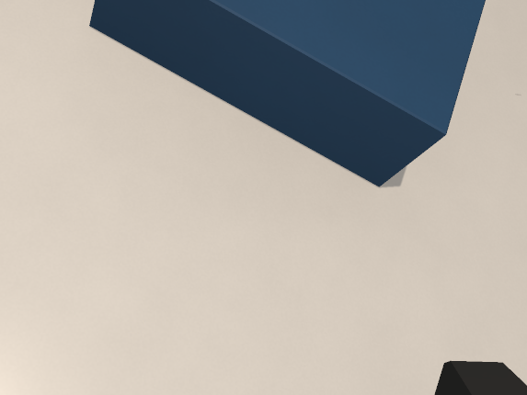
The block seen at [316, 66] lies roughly 12 cm from the fingertips.
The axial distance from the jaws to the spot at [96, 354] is 6 cm.
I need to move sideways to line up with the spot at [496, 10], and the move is 11 cm to the right.
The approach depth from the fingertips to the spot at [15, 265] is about 7 cm.
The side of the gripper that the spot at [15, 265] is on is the left.
